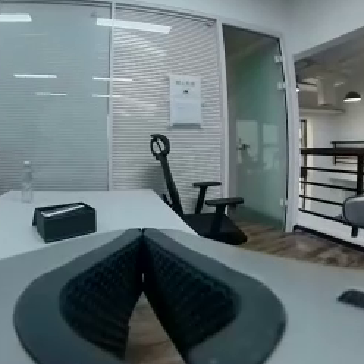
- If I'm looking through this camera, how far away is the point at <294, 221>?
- The depth is 2.68 metres.
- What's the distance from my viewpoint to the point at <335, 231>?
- Roughly 2.38 metres.
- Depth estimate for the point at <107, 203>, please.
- I'd say 1.23 metres.
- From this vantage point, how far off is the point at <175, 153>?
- I'd say 1.97 metres.
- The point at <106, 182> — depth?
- Looks like 1.77 metres.
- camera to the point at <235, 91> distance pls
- The point at <235, 91> sits about 2.54 metres away.
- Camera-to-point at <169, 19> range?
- The camera is 1.74 metres from the point at <169, 19>.
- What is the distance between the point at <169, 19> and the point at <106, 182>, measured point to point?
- About 1.64 metres apart.
